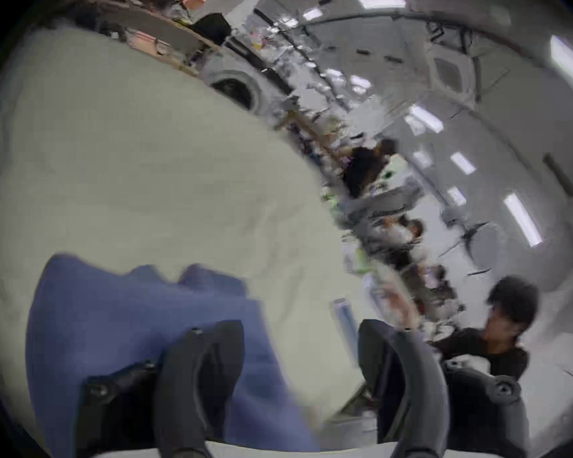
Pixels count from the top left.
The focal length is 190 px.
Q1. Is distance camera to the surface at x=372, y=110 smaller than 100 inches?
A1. no

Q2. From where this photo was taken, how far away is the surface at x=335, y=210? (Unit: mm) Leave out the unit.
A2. 883

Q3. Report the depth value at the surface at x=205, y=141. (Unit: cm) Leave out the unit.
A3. 34.7

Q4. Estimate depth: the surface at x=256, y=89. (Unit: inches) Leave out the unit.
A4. 39.2

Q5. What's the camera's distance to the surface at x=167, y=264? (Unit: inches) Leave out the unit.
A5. 6.2

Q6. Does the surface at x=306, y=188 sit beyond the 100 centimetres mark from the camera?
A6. no

